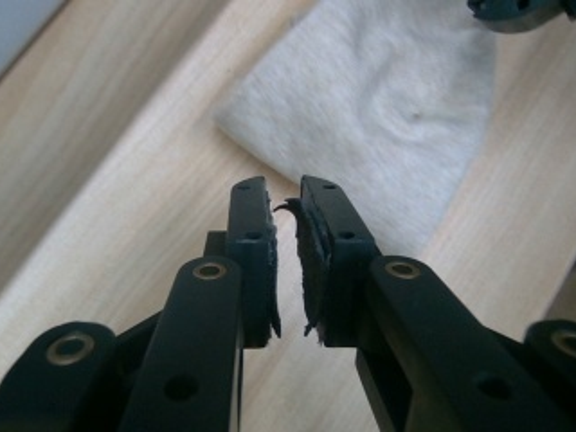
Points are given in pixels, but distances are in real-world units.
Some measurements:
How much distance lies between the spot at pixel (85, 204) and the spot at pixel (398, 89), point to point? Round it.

12 cm

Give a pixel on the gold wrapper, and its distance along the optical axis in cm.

not found

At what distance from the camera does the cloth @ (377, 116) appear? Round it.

13 cm

